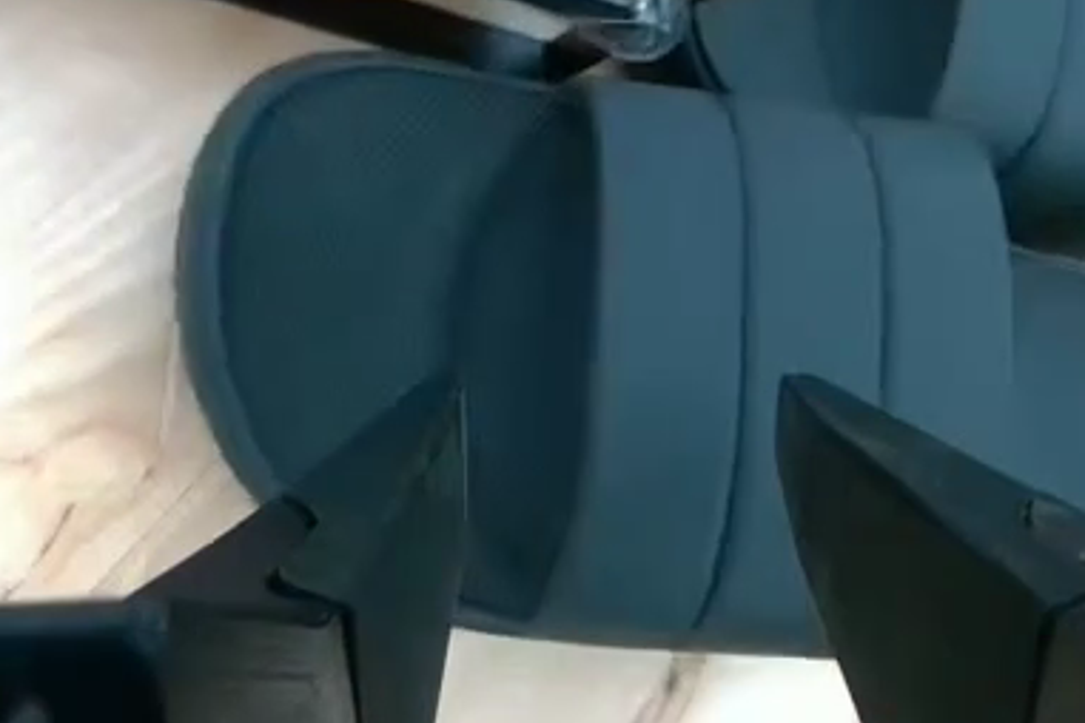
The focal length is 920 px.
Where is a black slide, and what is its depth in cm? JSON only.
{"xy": [625, 249], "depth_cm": 13.3}
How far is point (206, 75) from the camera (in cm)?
16.0
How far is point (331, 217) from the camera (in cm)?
14.3
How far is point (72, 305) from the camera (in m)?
0.15
